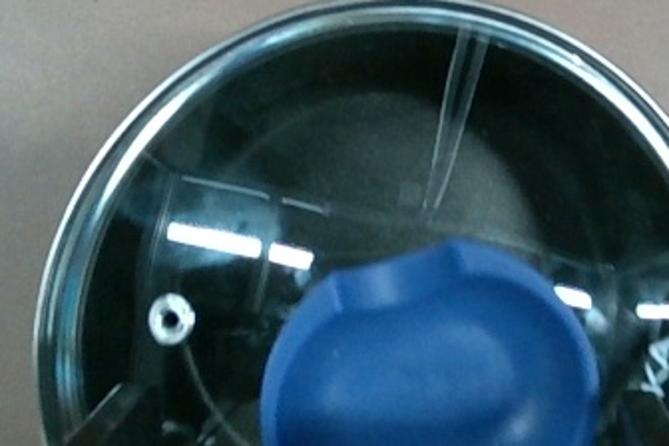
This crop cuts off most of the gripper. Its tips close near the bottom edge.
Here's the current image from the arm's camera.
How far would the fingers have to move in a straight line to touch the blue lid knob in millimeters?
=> The Euclidean distance from the gripper fingertips to the blue lid knob is 32 millimeters.
